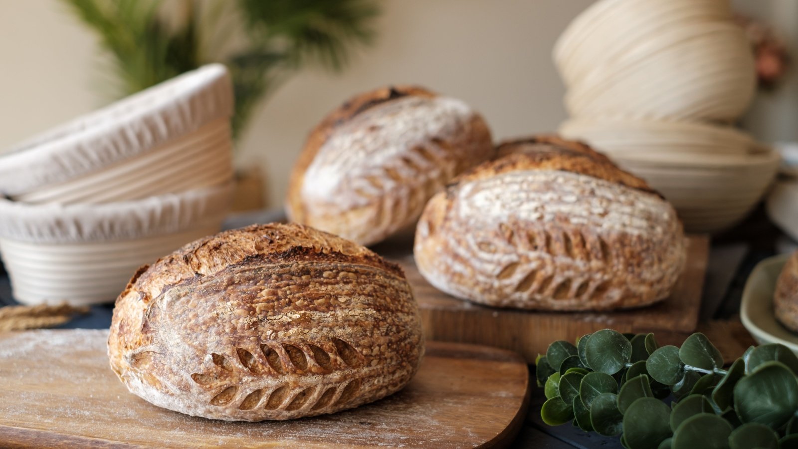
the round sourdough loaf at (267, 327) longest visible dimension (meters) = 0.22
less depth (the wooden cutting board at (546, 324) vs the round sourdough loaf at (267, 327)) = round sourdough loaf
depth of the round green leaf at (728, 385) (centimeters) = 65
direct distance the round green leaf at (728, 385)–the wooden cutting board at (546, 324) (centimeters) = 28
